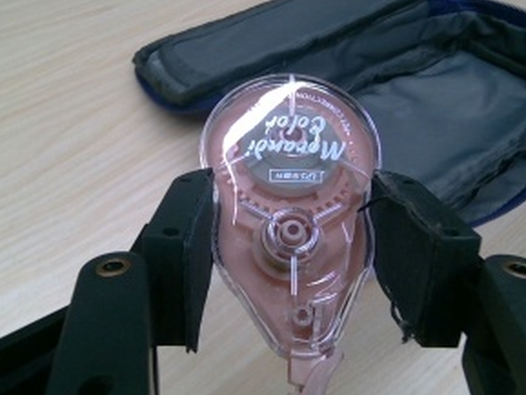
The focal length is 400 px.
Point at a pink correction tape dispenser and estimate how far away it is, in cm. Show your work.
Position in the image: (290, 150)
Edge pixels: (215, 237), (370, 237)
Span in pixels = 370 - 215 = 155 px
Real span ~ 3.6 cm
Depth = focal length * real span / span in pixels = 400 * 3.6 / 155 = 9.3 cm
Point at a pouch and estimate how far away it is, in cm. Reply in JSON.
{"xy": [475, 82], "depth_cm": 25.6}
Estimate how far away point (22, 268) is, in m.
0.199
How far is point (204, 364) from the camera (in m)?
0.172
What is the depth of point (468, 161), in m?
0.214
